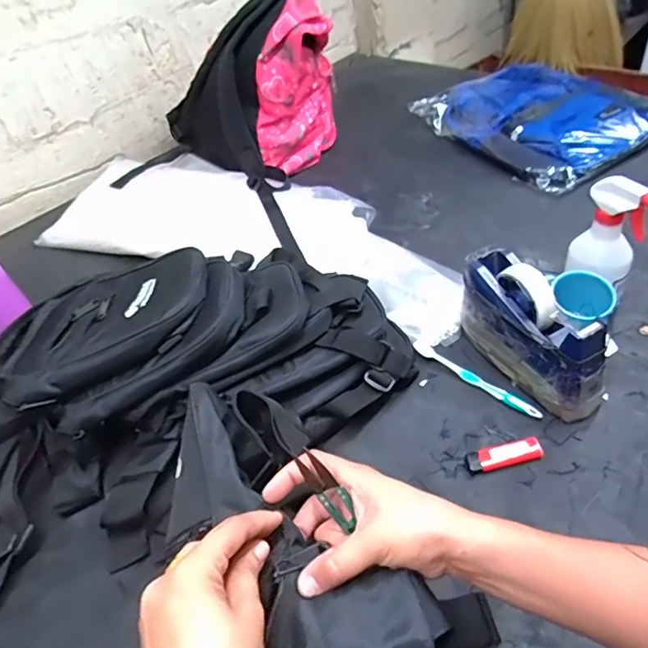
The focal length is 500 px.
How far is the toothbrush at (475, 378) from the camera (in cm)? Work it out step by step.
Edges: (413, 343), (541, 418)
True size across the view ≈ 18.2 cm
Size in pixels = √((541 - 413)² + (418 - 343)²) = 148 px
Distance = focal length · true size / size in pixels = 500 · 18.2 / 148 = 61.5 cm
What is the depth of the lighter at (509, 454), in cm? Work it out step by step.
Edges: (467, 464), (541, 446)
True size across the view ≈ 8.3 cm
Size in pixels = √((541 - 467)² + (464 - 446)²) = 76 px
Distance = focal length · true size / size in pixels = 500 · 8.3 / 76 = 54.6 cm
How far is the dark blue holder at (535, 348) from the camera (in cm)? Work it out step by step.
Edges: (463, 278), (605, 392)
True size across the view ≈ 21.7 cm
Size in pixels = √((605 - 463)² + (392 - 278)²) = 182 px
Distance = focal length · true size / size in pixels = 500 · 21.7 / 182 = 59.6 cm
